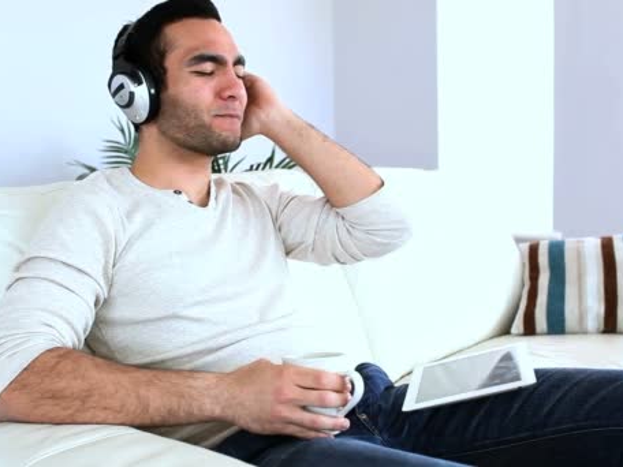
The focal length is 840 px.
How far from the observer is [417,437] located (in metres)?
1.30

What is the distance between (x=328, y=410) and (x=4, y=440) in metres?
0.40

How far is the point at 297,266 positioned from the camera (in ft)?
5.99

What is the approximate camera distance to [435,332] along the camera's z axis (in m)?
2.12

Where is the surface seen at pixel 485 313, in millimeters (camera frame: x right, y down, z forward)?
(478, 220, 2329)

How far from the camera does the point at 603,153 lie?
3.41 metres

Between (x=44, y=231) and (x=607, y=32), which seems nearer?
(x=44, y=231)

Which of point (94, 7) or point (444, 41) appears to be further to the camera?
point (444, 41)

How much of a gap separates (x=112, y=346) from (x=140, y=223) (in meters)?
0.20

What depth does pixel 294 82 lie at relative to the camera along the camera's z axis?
11.9ft

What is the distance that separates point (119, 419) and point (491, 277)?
1511 mm

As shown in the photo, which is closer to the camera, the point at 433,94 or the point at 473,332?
the point at 473,332

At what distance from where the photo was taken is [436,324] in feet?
7.00

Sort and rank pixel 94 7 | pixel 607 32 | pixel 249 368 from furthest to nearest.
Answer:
pixel 607 32
pixel 94 7
pixel 249 368

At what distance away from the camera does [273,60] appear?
3.49m

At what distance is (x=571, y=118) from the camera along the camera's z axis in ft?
11.3

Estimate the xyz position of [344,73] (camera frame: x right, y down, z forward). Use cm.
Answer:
(16, -75, 394)

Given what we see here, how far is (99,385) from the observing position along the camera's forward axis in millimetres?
1074

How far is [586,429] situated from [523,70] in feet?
8.93

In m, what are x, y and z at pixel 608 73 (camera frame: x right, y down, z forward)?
(1.17, -0.63, 3.36)

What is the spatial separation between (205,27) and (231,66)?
81 mm

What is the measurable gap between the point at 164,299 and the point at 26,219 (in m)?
0.31

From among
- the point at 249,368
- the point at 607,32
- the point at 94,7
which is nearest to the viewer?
the point at 249,368
